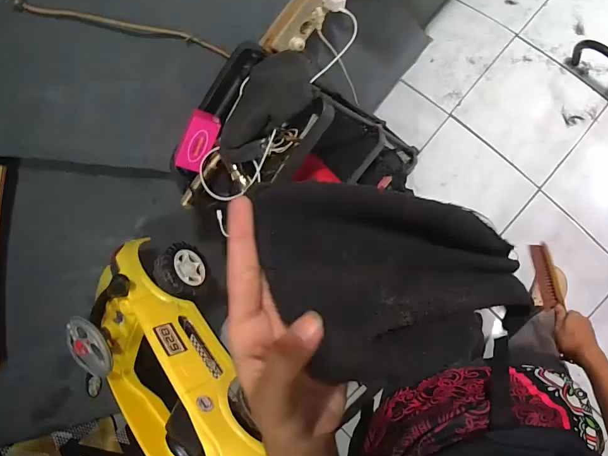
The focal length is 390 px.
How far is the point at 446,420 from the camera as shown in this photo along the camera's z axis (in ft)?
1.179

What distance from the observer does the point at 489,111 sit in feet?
3.688

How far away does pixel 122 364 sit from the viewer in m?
0.967

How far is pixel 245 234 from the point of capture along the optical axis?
21.7cm

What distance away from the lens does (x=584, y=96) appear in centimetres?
93.0

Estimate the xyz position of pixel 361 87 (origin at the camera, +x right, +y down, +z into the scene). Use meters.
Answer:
(0.166, -0.449, 1.170)

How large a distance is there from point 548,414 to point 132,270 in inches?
34.64

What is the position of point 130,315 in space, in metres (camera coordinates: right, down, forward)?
(-0.432, 0.200, 0.862)

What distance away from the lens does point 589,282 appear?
3.026ft

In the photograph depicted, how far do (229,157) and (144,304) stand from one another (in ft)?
1.234

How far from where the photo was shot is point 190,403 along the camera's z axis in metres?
0.686

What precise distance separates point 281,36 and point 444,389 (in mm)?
791

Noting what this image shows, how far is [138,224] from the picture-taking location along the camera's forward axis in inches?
39.60

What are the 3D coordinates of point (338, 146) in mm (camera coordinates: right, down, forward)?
(89, -225, 1055)

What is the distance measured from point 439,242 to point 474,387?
0.210 meters

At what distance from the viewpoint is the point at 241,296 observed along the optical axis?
21.6cm

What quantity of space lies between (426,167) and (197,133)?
0.753 m
